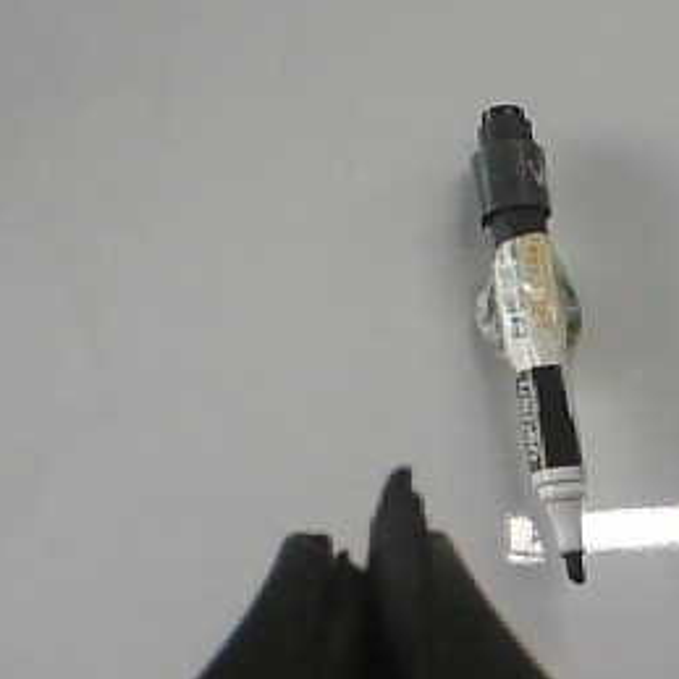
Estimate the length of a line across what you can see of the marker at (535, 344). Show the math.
Real size ≈ 12.6 cm
Opposite edges: (482, 114), (584, 554)
Apparent size = √((584 - 482)² + (554 - 114)²) = 452 px
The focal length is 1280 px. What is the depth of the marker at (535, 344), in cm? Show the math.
Distance from the camera = focal length × real size / apparent size = 1280 × 12.6 / 452 = 35.7 cm
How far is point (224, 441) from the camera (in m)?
0.371
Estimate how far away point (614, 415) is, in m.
0.366
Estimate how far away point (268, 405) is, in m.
0.373
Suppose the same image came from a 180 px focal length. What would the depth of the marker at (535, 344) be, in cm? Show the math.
Distance from the camera = focal length × real size / apparent size = 180 × 12.6 / 452 = 5.0 cm
